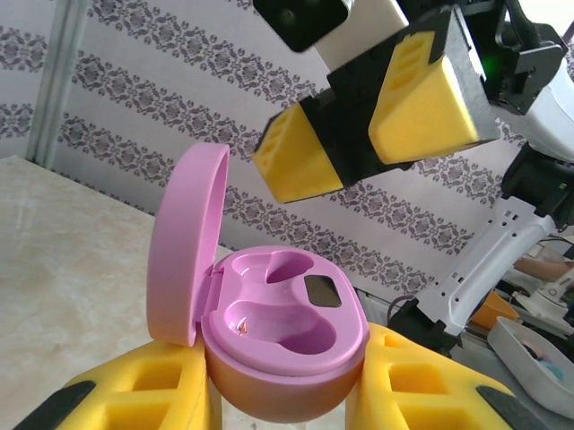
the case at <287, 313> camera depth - 8.8 centimeters
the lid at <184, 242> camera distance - 6.4 centimeters
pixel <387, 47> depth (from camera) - 18.3 centimeters
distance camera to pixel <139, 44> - 69.7 centimeters
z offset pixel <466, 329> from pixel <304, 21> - 69.2 centimeters
